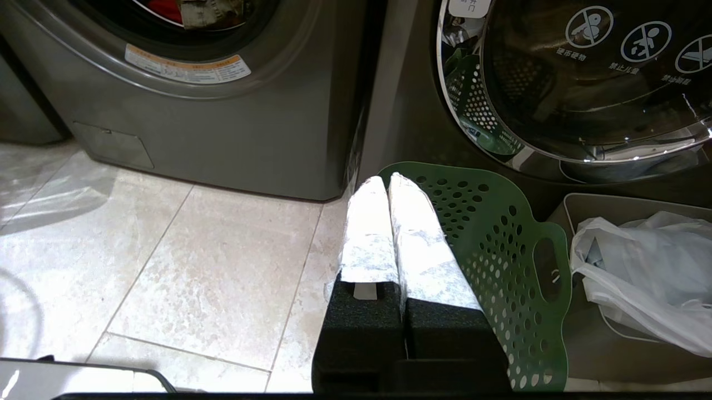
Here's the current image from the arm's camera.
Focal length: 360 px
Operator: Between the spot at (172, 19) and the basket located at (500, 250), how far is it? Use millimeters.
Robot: ~795 millimeters
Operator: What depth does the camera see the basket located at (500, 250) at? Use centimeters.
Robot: ~68.3 centimeters
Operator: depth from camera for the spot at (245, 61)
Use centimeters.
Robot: ~66.2 centimeters
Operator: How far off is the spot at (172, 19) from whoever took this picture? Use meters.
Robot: ~0.724 meters
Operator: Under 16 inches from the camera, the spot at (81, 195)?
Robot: Nope
